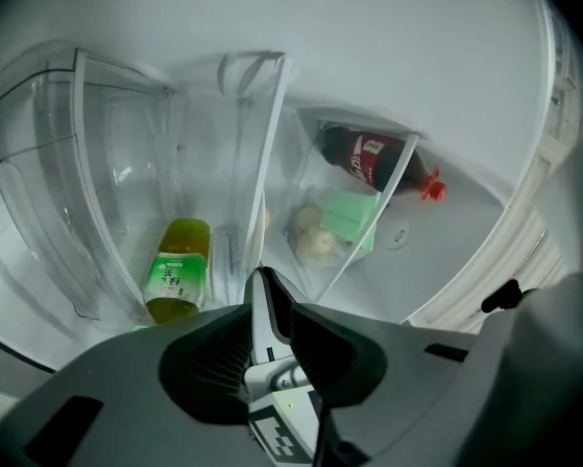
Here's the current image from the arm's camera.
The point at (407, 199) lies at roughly 363 mm from the camera.
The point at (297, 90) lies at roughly 178 mm from the camera.
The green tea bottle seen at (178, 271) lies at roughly 231 mm from the camera.
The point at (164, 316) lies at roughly 180 mm from the camera.
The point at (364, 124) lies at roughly 240 mm from the camera.
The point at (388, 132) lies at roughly 210 mm from the camera.
